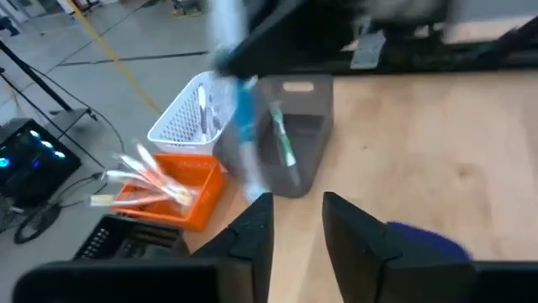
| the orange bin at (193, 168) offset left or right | 5 inches left |
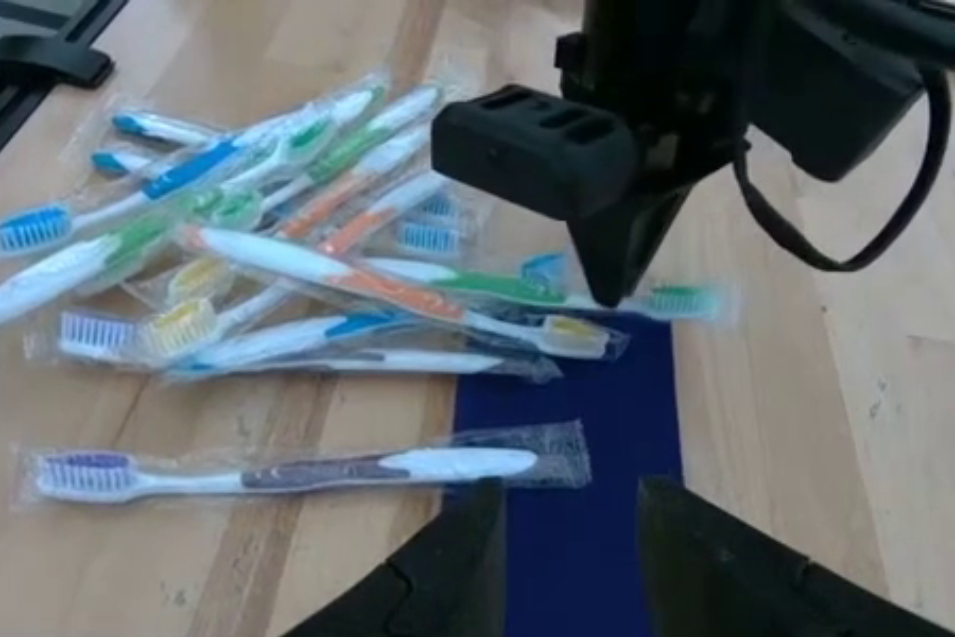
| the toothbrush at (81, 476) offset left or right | 6 inches left |
